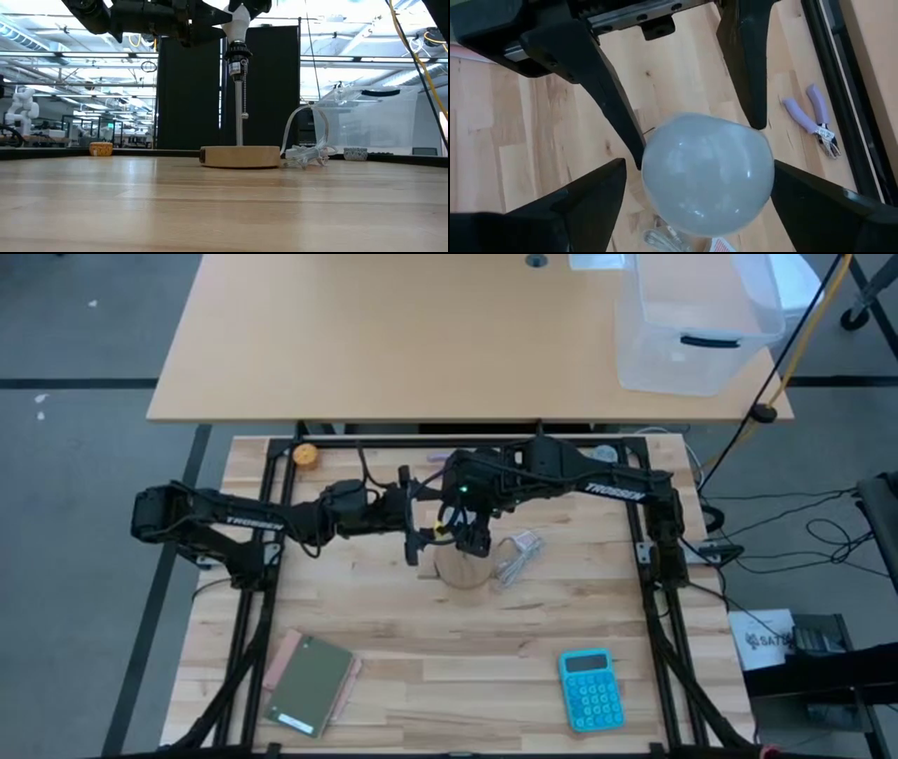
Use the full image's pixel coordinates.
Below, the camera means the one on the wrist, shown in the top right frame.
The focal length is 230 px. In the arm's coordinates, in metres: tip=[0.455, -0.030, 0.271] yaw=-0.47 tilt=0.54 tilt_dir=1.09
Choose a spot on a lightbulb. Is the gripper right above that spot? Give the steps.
Lightbulb: pixel (705, 176)
Spot straight below the gripper: (697, 165)
Offset right in the image: about 0.000 m
Offset up in the image: about -0.005 m
Image right, in the arm's axes = (cos(yaw), sin(yaw)) = (cos(-0.47), sin(-0.47)) = (0.892, -0.453)
Image up, in the arm's axes = (-sin(yaw), cos(yaw)) = (0.453, 0.892)
Move = offset right * image right + offset up * image up = 0.000 * (0.892, -0.453) + (-0.005) * (0.453, 0.892) = (-0.002, -0.004) m
New position = tip + move = (0.455, -0.030) + (-0.002, -0.004) = (0.453, -0.034) m
Length of the move = sqrt((-0.002)^2 + (-0.004)^2) = 0.004 m
Lined up (within 0.02 m)? 0.004 < 0.02, so yes
